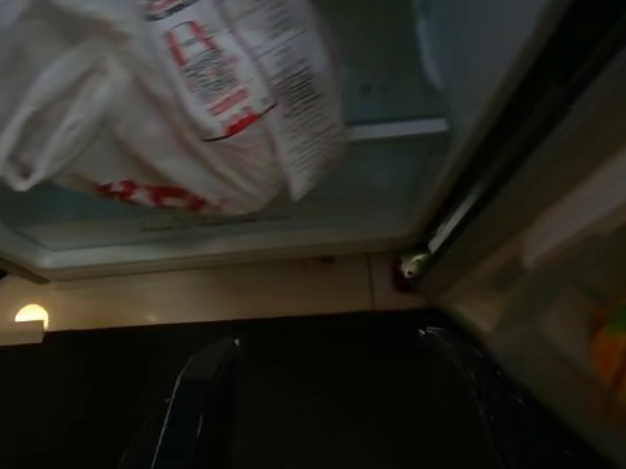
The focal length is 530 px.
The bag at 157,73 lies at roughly 28 centimetres from the camera.
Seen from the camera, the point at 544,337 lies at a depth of 38 centimetres.
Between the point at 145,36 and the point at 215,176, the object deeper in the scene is the point at 215,176.
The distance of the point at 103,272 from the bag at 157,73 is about 48 centimetres.
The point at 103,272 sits 69 centimetres from the camera.
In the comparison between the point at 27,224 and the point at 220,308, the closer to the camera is the point at 27,224.
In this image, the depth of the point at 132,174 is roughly 36 centimetres.
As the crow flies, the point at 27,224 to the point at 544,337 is 51 centimetres.
